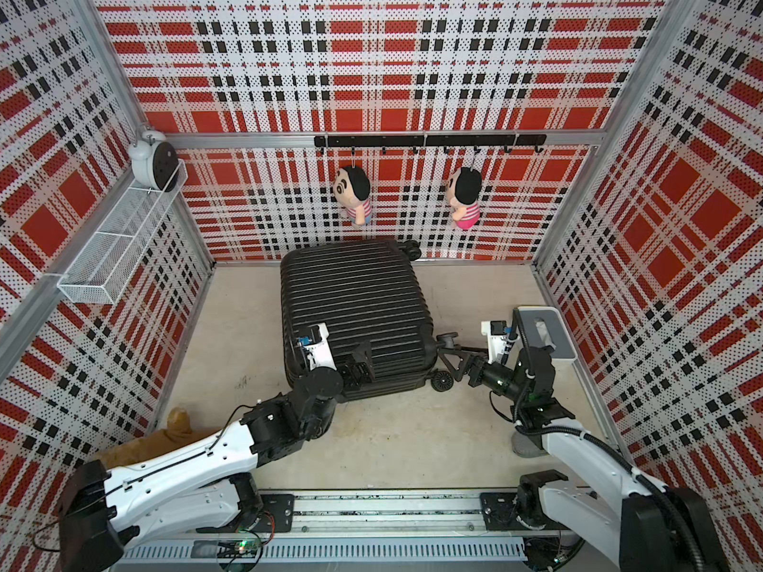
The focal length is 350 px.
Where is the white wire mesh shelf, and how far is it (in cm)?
(100, 274), 69.7 cm
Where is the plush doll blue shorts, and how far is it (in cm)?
(353, 185), 93.0 cm
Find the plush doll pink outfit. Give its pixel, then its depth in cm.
(464, 186), 95.7 cm
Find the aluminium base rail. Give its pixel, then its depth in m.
(275, 526), 0.730 m
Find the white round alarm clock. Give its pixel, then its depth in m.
(155, 163), 0.791 m
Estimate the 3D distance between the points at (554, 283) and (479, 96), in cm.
68.1
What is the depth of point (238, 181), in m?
1.038
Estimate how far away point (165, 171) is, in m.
0.844
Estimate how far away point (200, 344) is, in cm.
104.1
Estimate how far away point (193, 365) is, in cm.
99.6
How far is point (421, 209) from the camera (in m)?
1.137
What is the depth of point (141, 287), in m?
0.910
